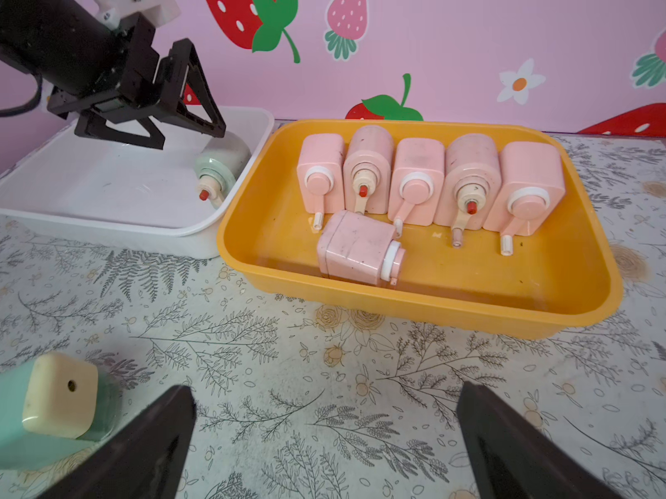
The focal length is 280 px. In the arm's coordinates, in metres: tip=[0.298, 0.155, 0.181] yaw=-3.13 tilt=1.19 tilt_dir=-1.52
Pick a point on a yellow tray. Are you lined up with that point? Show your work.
Yellow tray: at (448, 302)
Where the gripper would land if lowered straight down: (349, 463)
Gap right in the picture ~ 0.085 m
Gap up in the picture ~ 0.088 m
Picture right, in the arm's axes = (cos(yaw), sin(yaw)) = (cos(-3.13), sin(-3.13)) = (-1.000, -0.012)
Picture up, in the arm's axes = (-sin(yaw), cos(yaw)) = (0.012, -1.000)
Move = gap right * picture right + gap up * picture up = 0.085 * (-1.000, -0.012) + 0.088 * (0.012, -1.000) = (-0.084, -0.089) m
New position = tip + move = (0.298, 0.155) + (-0.084, -0.089) = (0.214, 0.066) m
Length of the move = sqrt((-0.084)**2 + (-0.089)**2) = 0.122 m
Lined up (within 0.02 m)? 0.122 >= 0.02, so no
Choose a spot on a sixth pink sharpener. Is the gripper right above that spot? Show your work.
Sixth pink sharpener: at (355, 245)
Where the gripper would land if lowered straight down: (349, 463)
Gap right in the picture ~ 0.017 m
Gap up in the picture ~ 0.137 m
Picture right, in the arm's axes = (cos(yaw), sin(yaw)) = (cos(-3.13), sin(-3.13)) = (-1.000, -0.012)
Picture up, in the arm's axes = (-sin(yaw), cos(yaw)) = (0.012, -1.000)
Move = gap right * picture right + gap up * picture up = 0.017 * (-1.000, -0.012) + 0.137 * (0.012, -1.000) = (-0.015, -0.137) m
New position = tip + move = (0.298, 0.155) + (-0.015, -0.137) = (0.283, 0.018) m
Length of the move = sqrt((-0.015)**2 + (-0.137)**2) = 0.138 m
Lined up (within 0.02 m)? 0.138 >= 0.02, so no
